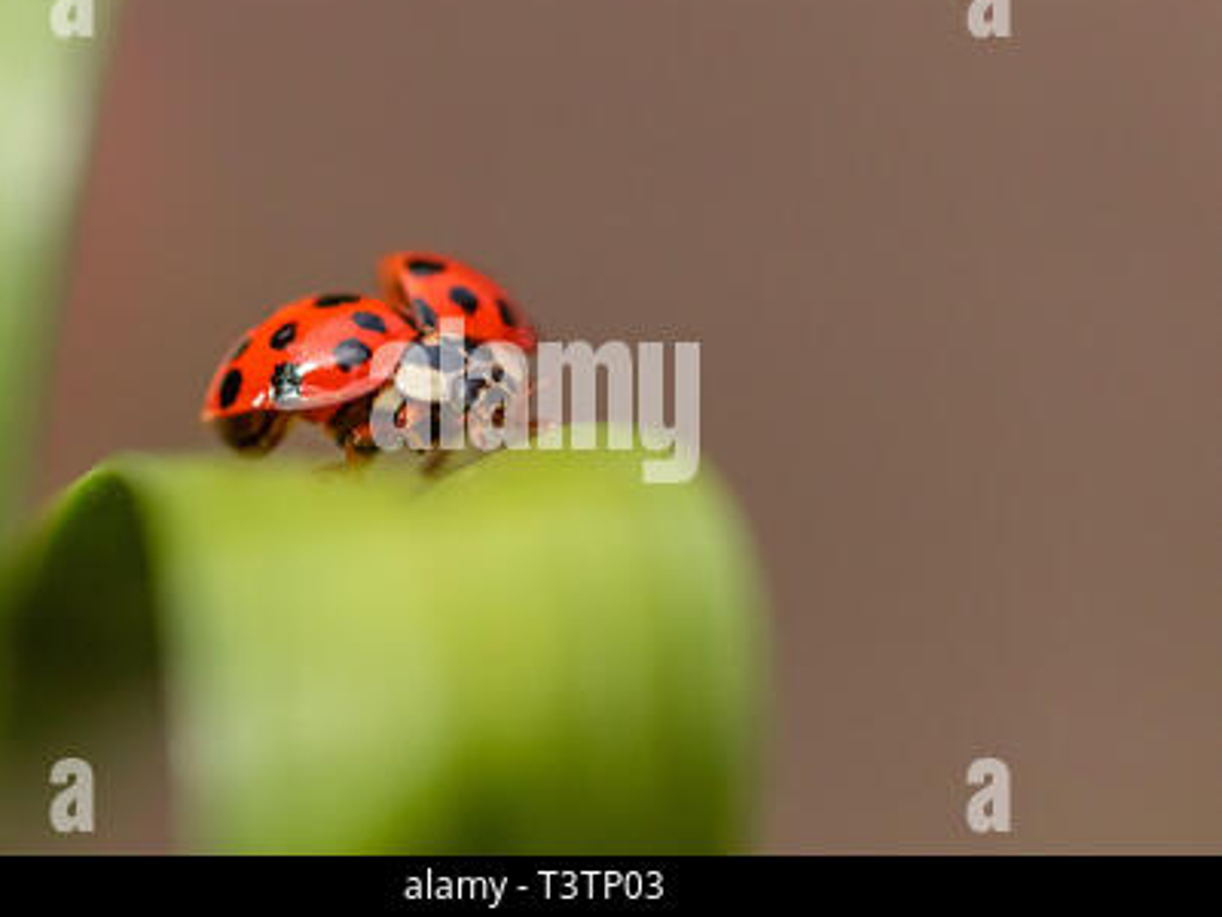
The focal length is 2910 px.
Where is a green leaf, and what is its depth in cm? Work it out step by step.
Position in the image: (420, 649)
Endpoints: (22, 600), (756, 692)
Apparent size = √((756 − 22)² + (692 − 600)²) = 740 px
Real size ≈ 1.8 cm
Depth = focal length × real size ÷ apparent size = 2910 × 1.8 ÷ 740 = 7.1 cm
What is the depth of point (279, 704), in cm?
6.7
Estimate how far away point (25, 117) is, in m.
0.082
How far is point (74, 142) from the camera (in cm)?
8.2
